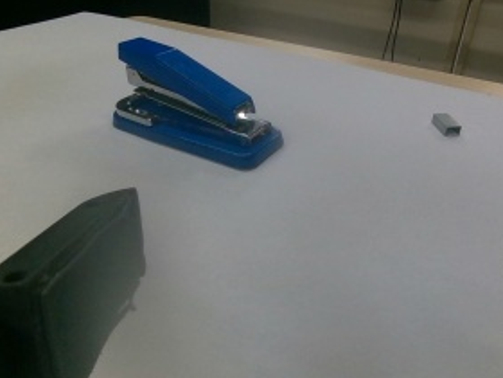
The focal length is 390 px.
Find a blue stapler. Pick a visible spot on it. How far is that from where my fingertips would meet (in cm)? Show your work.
Where the fingertips would meet: at (321, 198), depth ~ 11.2 cm
Blue stapler: at (185, 108), depth ~ 28.0 cm
Ahead = object depth - fingertip depth = 28.0 - 11.2 = 16.8 cm
Right of the fingertips ~ -8.4 cm
Down from the fingertips ~ -5.4 cm
Total distance = sqrt(ahead**2 + right**2 + down**2) = sqrt(16.8**2 + (-8.4)**2 + (-5.4)**2) = 19.5 cm
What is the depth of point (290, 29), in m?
1.584
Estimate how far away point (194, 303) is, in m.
0.173
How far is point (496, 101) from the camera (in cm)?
36.0
